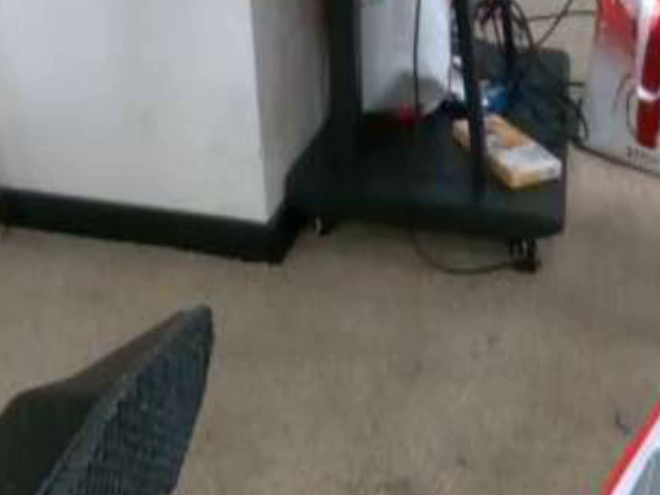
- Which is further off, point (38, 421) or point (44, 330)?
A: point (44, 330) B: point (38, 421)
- A
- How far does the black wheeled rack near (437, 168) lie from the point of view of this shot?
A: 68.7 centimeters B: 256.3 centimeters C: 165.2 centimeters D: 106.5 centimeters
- D
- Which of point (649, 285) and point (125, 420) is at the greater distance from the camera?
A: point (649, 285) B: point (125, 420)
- A
